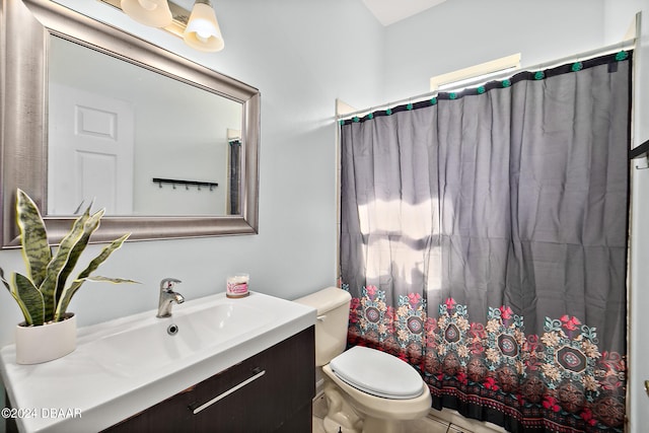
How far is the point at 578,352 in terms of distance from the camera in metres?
1.27

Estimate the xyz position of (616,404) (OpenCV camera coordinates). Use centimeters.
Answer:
(122, 79, 121)

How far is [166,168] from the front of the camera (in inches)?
46.0

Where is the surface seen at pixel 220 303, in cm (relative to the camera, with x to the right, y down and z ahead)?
(-42, 36, 117)

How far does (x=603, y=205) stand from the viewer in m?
1.23

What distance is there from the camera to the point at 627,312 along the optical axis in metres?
1.18

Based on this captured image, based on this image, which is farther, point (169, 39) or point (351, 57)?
point (351, 57)

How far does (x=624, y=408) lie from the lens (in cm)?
120

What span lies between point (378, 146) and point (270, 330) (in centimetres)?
136

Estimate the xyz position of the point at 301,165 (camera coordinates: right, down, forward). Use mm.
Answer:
(-138, -306, 1737)

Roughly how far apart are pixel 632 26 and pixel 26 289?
2.25m

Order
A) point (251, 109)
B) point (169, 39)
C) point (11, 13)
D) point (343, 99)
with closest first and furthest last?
point (11, 13)
point (169, 39)
point (251, 109)
point (343, 99)

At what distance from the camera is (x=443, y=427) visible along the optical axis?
5.30 ft

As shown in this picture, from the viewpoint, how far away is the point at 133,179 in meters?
1.06

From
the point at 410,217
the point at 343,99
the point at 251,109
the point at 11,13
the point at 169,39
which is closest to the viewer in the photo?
the point at 11,13

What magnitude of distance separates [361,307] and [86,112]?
67.3 inches

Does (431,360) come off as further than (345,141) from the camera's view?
No

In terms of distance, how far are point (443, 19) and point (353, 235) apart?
5.96 feet

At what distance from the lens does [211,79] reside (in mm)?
1270

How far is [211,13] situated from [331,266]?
59.3 inches

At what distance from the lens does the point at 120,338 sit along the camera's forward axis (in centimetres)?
89

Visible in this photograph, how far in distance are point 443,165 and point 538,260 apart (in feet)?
2.14

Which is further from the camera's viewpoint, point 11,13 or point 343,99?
point 343,99
